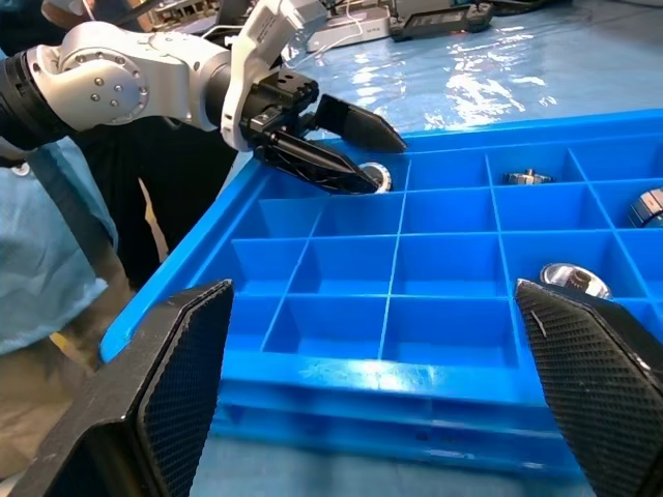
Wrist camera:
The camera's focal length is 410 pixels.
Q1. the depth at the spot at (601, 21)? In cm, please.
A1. Close to 66.4 cm.

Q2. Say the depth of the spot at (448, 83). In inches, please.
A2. About 22.2 in.

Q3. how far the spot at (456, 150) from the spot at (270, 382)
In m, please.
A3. 0.210 m or so.

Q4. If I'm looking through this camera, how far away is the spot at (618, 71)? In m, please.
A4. I'd estimate 0.470 m.

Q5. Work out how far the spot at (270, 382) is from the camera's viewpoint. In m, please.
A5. Somewhere near 0.152 m.

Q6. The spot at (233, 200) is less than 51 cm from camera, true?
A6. Yep

